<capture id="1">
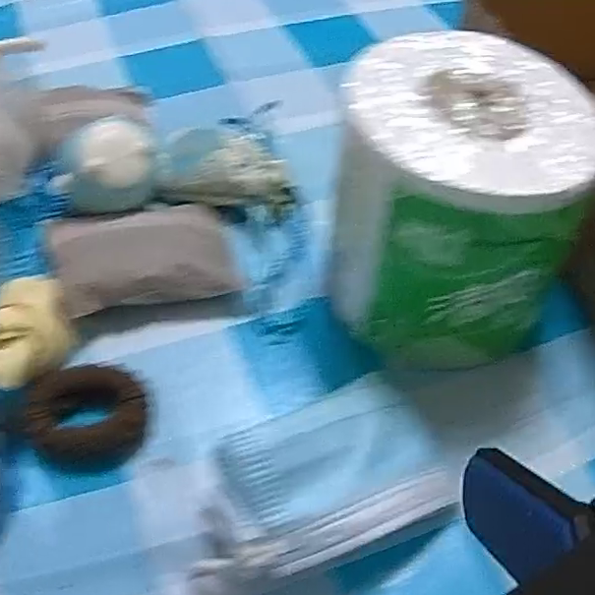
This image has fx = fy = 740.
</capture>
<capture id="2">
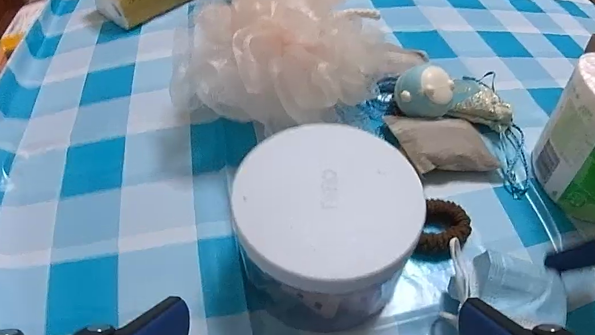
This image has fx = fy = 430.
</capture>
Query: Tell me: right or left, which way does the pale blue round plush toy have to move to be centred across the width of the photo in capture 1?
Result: right
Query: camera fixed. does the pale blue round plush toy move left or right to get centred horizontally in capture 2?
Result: left
